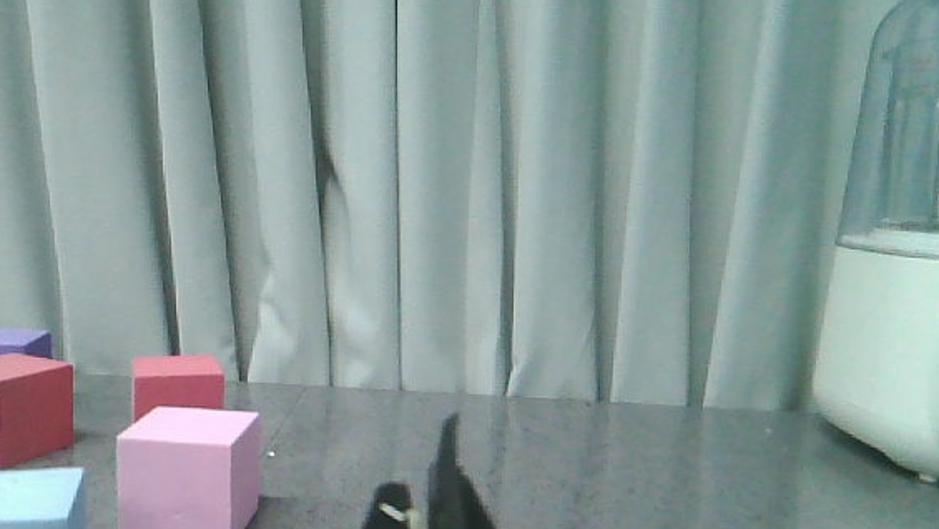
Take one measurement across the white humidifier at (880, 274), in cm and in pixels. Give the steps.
Real size ≈ 36.9 cm
Endpoints: (880, 24), (880, 451)
Apparent size = 451 − 24 = 427 px
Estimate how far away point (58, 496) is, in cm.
36.3
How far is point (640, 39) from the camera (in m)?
0.721
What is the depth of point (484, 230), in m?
0.766
